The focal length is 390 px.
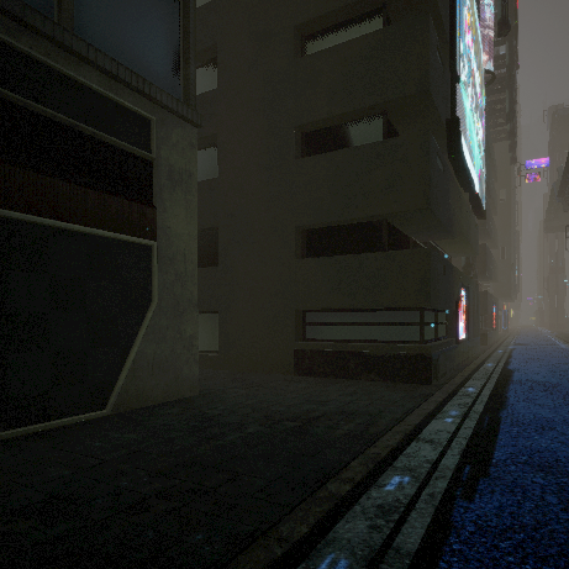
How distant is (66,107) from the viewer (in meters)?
7.09

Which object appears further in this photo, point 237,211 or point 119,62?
point 237,211

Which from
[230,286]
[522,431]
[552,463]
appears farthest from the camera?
[230,286]

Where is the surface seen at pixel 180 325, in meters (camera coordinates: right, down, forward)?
(-2.21, 0.91, 8.64)

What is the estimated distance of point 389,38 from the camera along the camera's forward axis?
434 inches

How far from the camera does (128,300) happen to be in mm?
7700

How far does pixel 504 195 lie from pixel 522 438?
138ft

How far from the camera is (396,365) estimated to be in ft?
33.0

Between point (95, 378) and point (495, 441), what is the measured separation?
21.4 feet

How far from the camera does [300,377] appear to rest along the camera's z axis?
1140 centimetres

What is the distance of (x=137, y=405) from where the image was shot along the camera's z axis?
7.60 metres

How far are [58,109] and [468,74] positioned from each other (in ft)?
46.5

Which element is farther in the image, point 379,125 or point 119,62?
point 379,125

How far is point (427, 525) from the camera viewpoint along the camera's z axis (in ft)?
9.93

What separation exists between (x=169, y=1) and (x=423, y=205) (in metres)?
7.28

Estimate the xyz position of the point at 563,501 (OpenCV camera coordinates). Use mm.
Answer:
(2609, 2033, 3321)

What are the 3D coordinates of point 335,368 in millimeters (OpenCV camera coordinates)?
(1442, 2409, 10969)

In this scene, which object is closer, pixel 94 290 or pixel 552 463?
pixel 552 463

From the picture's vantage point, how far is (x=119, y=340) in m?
7.45

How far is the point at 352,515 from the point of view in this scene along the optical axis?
3.31m

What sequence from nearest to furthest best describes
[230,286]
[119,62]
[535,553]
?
[535,553] → [119,62] → [230,286]

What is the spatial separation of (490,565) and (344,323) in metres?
9.01

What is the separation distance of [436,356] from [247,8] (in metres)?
12.4
